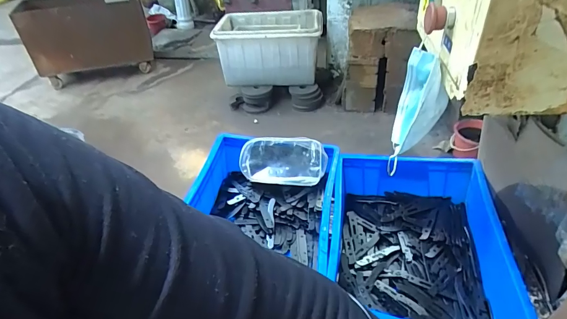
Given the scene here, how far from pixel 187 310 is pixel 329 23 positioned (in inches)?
95.38

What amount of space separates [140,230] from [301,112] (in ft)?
7.06

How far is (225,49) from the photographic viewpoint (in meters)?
2.29

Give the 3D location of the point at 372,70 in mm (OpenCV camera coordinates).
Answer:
(510, -510, 2028)

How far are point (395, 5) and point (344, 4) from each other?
1.023ft

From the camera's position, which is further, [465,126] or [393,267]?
[465,126]

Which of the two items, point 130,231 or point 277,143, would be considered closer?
point 130,231

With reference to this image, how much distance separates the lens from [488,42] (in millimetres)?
377

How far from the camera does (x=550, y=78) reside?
0.40m

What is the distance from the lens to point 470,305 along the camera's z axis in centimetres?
61.9

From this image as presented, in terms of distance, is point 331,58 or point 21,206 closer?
point 21,206

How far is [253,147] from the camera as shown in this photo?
2.754 ft

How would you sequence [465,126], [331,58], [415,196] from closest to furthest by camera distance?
[415,196], [465,126], [331,58]

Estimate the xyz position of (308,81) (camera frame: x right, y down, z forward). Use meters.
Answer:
(0.157, -0.486, 2.210)

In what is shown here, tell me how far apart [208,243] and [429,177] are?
0.68m

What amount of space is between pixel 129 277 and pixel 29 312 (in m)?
0.04

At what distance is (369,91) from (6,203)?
2.12 m

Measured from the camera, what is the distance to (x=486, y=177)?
713 mm

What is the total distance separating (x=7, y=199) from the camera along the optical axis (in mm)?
147

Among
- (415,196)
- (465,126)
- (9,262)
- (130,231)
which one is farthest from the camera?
(465,126)

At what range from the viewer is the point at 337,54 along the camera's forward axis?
2464 millimetres

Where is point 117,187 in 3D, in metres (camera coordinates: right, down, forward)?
(-0.091, 0.015, 0.193)

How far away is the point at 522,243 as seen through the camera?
0.65m
